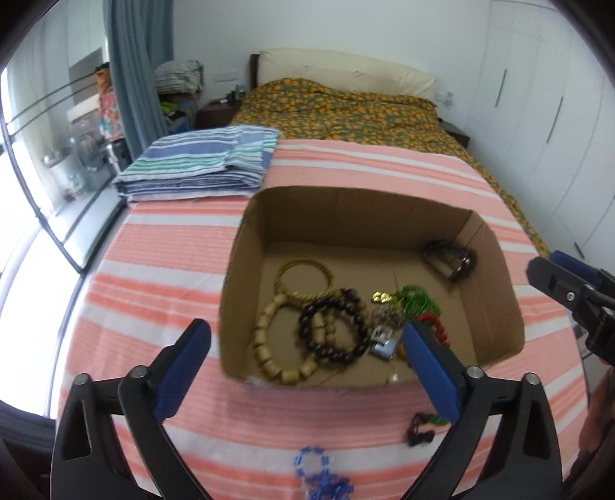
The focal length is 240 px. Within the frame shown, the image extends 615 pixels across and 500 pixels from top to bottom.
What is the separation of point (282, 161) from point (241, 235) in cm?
31.2

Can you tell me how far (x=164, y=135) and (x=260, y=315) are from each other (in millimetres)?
1826

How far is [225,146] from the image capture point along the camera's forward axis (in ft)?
1.430

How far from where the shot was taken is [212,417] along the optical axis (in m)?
0.180

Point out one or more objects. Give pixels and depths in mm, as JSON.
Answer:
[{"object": "cardboard box", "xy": [496, 284], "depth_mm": 217}]

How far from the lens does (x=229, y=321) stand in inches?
7.18

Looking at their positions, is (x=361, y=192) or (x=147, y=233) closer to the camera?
(x=361, y=192)

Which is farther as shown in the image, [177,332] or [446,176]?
[446,176]

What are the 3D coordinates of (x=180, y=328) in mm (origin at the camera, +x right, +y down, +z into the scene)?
(-144, 84, 238)

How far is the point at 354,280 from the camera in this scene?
0.959ft

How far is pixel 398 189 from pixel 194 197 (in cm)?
39.0

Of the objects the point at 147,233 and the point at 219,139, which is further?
the point at 219,139

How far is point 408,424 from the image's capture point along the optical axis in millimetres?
181

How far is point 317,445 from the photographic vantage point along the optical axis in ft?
0.562

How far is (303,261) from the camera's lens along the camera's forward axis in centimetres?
30.0

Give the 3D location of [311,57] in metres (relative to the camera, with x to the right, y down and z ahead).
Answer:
(0.053, -1.697, 1.518)

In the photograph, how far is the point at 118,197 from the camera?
4.894ft

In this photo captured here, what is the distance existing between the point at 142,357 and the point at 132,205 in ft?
1.051
